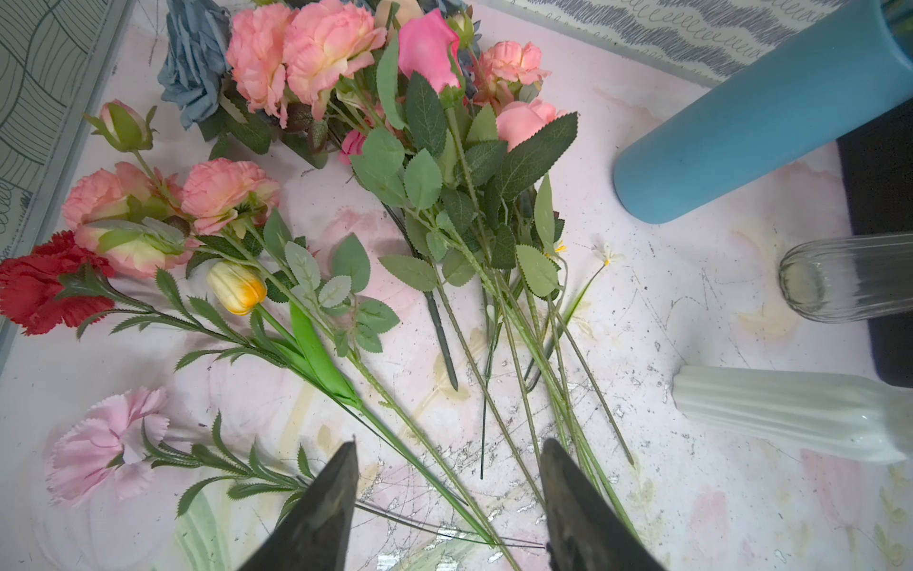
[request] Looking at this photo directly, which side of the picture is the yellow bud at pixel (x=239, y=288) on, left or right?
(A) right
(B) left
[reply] (B)
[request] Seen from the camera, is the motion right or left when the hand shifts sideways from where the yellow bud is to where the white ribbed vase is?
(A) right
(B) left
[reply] (A)
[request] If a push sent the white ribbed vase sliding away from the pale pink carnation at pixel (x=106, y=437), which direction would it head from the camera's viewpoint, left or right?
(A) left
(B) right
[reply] (B)
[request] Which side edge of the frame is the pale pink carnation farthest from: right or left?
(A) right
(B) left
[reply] (A)
